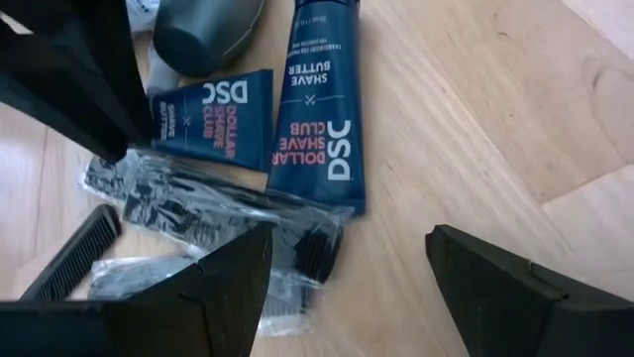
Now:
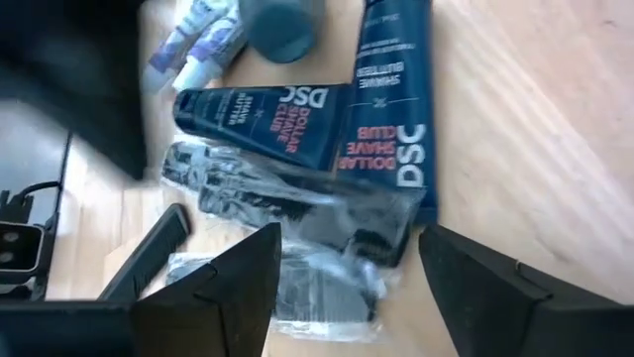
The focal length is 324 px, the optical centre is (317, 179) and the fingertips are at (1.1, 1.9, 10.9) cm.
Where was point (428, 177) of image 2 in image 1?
[355, 169]
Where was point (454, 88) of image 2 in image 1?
[379, 88]
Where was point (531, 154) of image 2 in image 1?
[445, 148]
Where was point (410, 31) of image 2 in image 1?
[337, 32]
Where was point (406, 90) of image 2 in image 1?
[334, 88]
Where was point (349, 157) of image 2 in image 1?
[281, 152]
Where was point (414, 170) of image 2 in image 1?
[343, 163]
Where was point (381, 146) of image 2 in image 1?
[312, 141]
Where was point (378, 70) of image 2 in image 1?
[307, 69]
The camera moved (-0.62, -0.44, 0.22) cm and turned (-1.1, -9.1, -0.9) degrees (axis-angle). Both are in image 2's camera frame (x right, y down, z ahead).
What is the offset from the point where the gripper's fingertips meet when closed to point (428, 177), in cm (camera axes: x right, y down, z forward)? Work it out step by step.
Match in image 1: (355, 169)
Lens distortion: small
Without the rotation = (355, 169) rotated by (1.1, 9.1, 0.9) degrees = (409, 163)
Parallax in x = 409 − 428 = -19 px
Pixels from centre = 409 − 317 = 92 px
Depth = (focal length × move right − pixels from centre × move ahead) / parallax = (324 × (-0.62) − 92 × 0.22) / (-19) = (-200.88 − 20.24) / (-19) = -221.12 / (-19) = 11.6 cm
Right of the camera = (x − centre x) × depth / focal length = (428 − 317) × 11.6 / 324 = 4.0 cm
Down from the camera = (y − centre y) × depth / focal length = (177 − 179) × 11.6 / 324 = -0.1 cm
From the fingertips = (right, down, depth) − fingertips = (4.0, -0.1, 11.6) − (1.1, 1.9, 10.9) = (2.9, -2.0, 0.7) cm
Between the fingers? maybe
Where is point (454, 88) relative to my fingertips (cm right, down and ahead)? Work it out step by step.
Match in image 1: (379, 88)
Lens distortion: small
Without the rotation = (379, 88) rotated by (1.1, 9.1, 0.9) degrees = (437, 78)
Parallax in x = 437 − 454 = -17 px
Pixels from centre = 437 − 317 = 120 px
Depth = (focal length × move right − pixels from centre × move ahead) / parallax = (324 × (-0.62) − 120 × 0.22) / (-17) = (-200.88 − 26.4) / (-17) = -227.28 / (-17) = 13.4 cm
Right of the camera = (x − centre x) × depth / focal length = (454 − 317) × 13.4 / 324 = 5.7 cm
Down from the camera = (y − centre y) × depth / focal length = (88 − 179) × 13.4 / 324 = -3.8 cm
From the fingertips = (right, down, depth) − fingertips = (5.7, -3.8, 13.4) − (1.1, 1.9, 10.9) = (4.6, -5.7, 2.5) cm
Between the fingers? no
